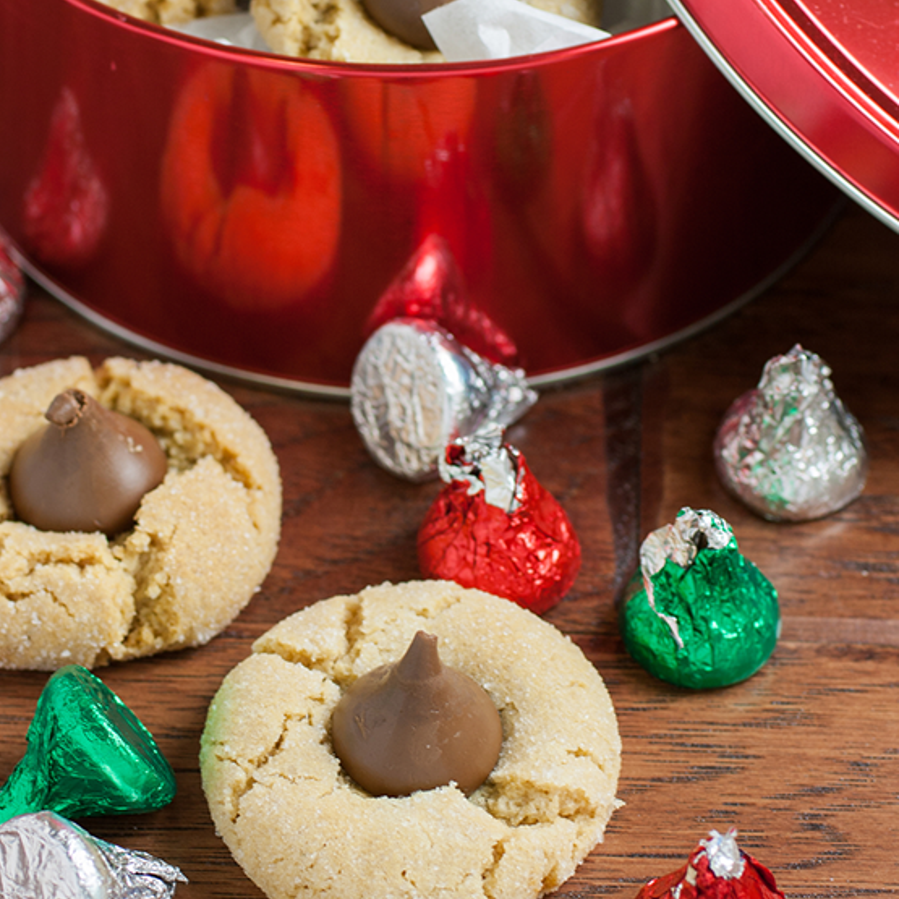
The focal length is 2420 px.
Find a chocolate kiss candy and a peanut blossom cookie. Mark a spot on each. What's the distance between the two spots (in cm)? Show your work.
Chocolate kiss candy: at (78, 760), depth ≈ 32.7 cm
Peanut blossom cookie: at (418, 830), depth ≈ 32.1 cm
Difference across the image ≈ 4.6 cm
Depth difference = 32.7 - 32.1 = 0.6 cm
Straight-line distance = sqrt(difference across the image^2 + depth difference^2) = sqrt(4.6^2 + 0.6^2) = 4.6 cm
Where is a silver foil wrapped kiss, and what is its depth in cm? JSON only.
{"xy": [62, 896], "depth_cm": 31.2}
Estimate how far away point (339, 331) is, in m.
0.391
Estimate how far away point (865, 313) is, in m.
0.416
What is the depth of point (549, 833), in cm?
32.4
